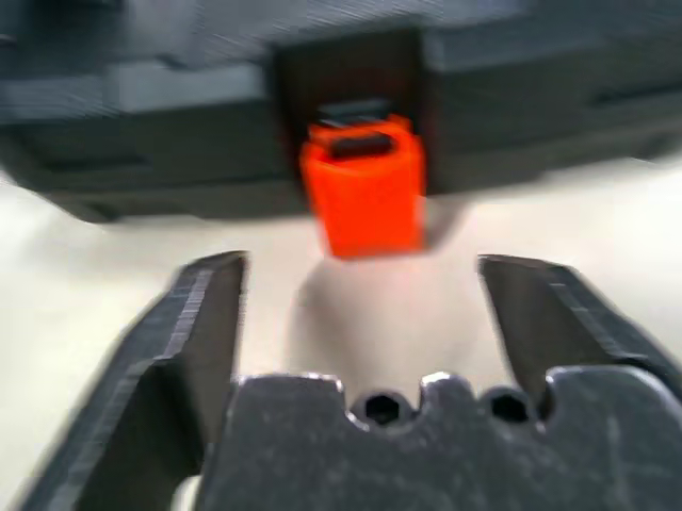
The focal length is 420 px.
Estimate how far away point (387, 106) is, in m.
0.11
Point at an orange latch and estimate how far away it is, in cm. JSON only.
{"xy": [363, 169], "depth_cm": 10.2}
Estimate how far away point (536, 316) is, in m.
0.08
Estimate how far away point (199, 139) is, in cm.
10.7
